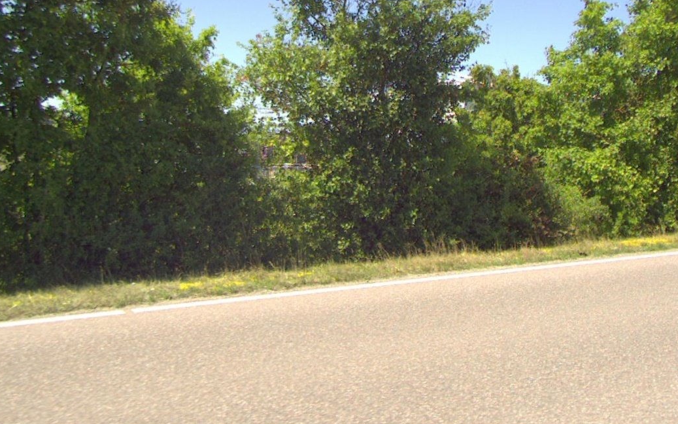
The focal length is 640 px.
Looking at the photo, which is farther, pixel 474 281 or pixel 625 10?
pixel 625 10

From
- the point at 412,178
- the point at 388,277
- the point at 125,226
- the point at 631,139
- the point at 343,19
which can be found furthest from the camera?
the point at 631,139

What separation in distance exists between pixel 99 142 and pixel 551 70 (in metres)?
11.9

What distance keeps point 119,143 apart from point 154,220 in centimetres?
111

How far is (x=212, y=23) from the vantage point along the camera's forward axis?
11961 millimetres

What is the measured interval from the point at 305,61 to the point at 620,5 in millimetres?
9201

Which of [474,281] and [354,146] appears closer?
[474,281]

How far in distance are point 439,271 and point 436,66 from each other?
171 inches

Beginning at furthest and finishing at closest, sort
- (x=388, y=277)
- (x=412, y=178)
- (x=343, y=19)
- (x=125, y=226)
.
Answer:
(x=412, y=178) → (x=343, y=19) → (x=125, y=226) → (x=388, y=277)

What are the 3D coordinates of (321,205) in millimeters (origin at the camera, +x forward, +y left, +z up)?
(10700, 309, 122)

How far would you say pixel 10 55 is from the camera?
699cm

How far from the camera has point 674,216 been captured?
49.6ft

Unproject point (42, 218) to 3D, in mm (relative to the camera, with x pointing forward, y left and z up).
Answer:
(7866, 3741, -82)

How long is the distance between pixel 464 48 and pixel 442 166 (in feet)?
6.49

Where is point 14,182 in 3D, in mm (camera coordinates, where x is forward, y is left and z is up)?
(7709, 4048, 335)

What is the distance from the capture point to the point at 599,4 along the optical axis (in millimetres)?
15883

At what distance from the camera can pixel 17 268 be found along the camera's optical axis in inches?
309

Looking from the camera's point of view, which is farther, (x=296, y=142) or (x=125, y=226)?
(x=296, y=142)

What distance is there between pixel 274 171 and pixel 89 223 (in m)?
3.97

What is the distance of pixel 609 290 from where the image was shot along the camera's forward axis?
7.42m

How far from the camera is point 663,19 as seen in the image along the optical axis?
48.2ft

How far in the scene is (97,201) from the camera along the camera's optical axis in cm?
818

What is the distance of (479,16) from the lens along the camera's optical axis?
11114 mm
